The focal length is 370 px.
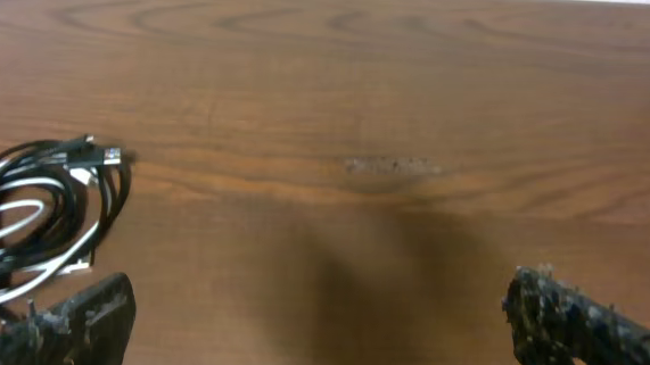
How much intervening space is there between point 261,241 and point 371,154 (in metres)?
0.124

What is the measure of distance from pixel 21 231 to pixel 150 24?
27.2cm

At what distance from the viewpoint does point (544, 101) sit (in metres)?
0.377

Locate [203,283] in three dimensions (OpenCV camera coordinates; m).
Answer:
(-0.084, 0.069, 0.251)

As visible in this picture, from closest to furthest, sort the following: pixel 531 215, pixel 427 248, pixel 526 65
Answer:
1. pixel 427 248
2. pixel 531 215
3. pixel 526 65

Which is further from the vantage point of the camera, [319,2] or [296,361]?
[319,2]

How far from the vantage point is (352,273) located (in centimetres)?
26.1

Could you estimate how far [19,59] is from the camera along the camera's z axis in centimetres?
37.4

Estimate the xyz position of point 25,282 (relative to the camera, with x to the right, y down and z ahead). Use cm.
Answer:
(-20.2, 6.8, 24.2)

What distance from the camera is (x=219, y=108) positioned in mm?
348

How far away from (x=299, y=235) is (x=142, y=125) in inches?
7.16

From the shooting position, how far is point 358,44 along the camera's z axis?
41.6cm

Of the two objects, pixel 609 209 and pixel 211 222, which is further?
pixel 609 209

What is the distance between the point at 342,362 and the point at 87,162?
23.8 centimetres

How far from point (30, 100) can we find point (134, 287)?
0.235m

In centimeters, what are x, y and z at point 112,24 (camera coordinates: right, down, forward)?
(-24.8, -18.4, 41.7)

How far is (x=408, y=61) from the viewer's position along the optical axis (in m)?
0.403

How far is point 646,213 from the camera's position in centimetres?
30.4

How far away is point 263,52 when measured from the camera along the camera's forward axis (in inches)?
15.70

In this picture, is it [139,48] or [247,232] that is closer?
[247,232]

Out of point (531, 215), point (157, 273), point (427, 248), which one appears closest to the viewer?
point (157, 273)

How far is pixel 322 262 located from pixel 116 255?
0.484 ft

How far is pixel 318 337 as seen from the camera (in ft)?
0.774
